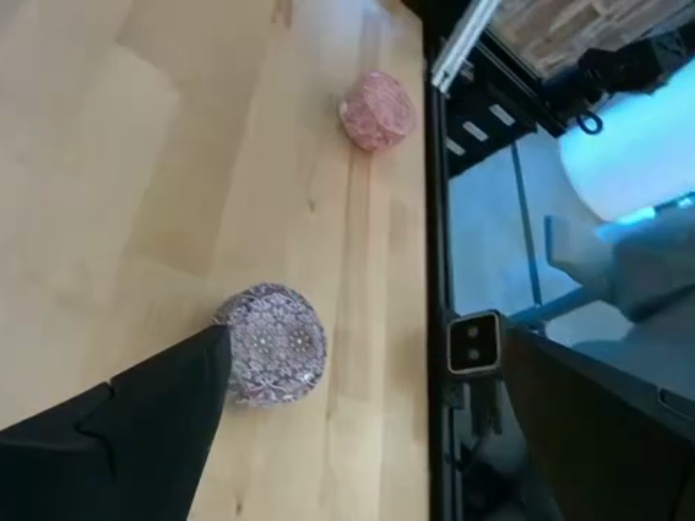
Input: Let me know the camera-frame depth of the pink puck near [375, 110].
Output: 379 mm
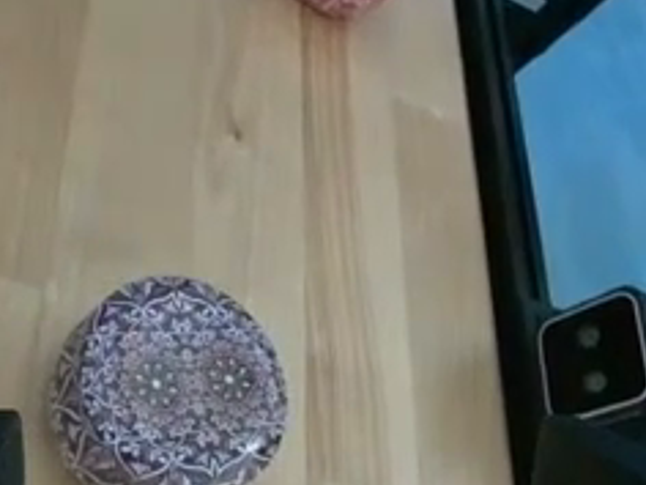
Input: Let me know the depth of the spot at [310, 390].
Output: 309 mm
